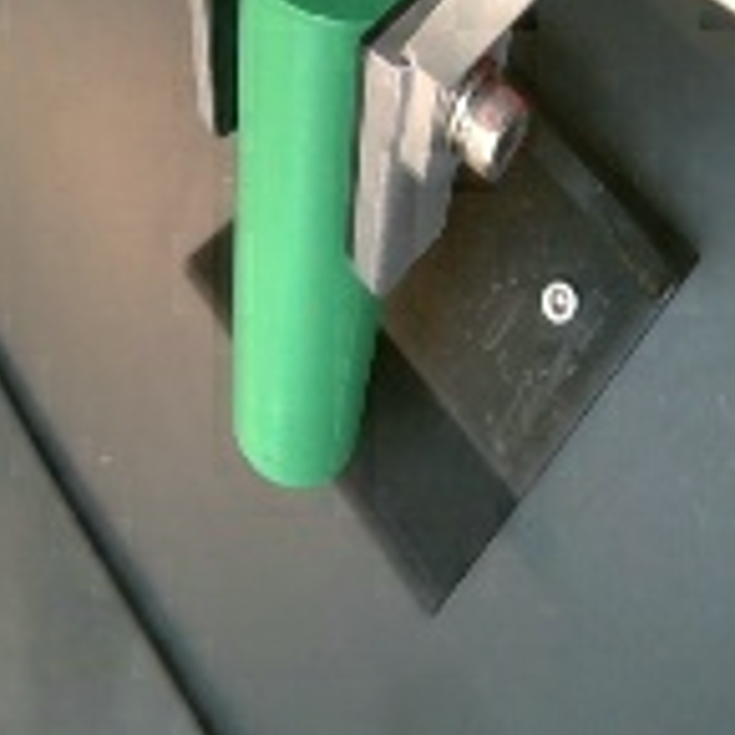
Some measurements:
If I'm looking through this camera, how far away is the fixture beneath at pixel (519,392)? Measure in meters. Leave out the unit. -> 0.257
If I'm looking through this camera, how far away is the point at (12,610)? Measure in meters. Leave out the unit. -> 0.326
If I'm looking through this camera, how far away is the point at (580,48)? Measure in meters. Leave out the unit. -> 0.245
If I'm looking through this camera, how far away is the point at (595,382)? Measure in meters. Leave out the unit. -> 0.247
If I'm looking through this camera, how far away is the point at (32,144)? Measure in meters. Leave out the unit. -> 0.342
